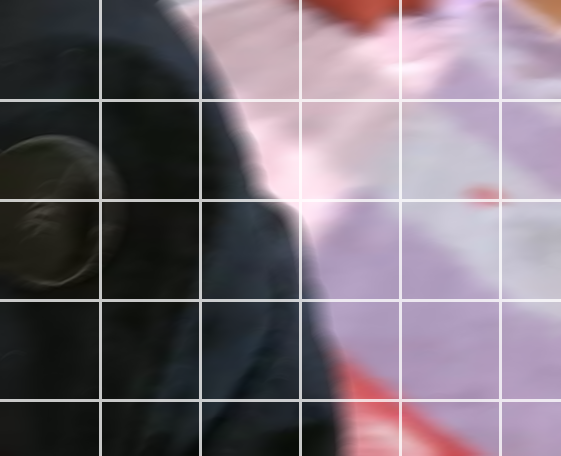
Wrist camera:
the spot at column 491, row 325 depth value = 41 centimeters
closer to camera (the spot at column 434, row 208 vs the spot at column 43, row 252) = the spot at column 43, row 252
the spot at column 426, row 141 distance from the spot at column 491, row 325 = 21 centimeters
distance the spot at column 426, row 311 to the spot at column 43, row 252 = 36 centimeters
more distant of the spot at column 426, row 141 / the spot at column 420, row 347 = the spot at column 426, row 141
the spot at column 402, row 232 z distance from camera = 44 centimeters
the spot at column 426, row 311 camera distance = 39 centimeters
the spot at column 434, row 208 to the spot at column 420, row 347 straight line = 15 centimeters
